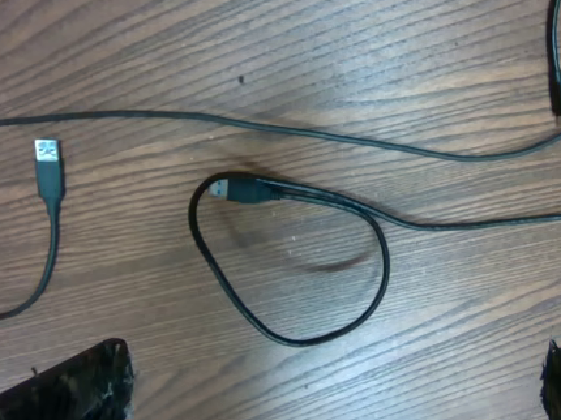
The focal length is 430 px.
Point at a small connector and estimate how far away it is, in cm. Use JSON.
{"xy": [240, 189], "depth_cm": 28.1}
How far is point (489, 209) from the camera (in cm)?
30.4
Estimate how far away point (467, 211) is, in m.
0.30
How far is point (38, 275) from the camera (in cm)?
29.4
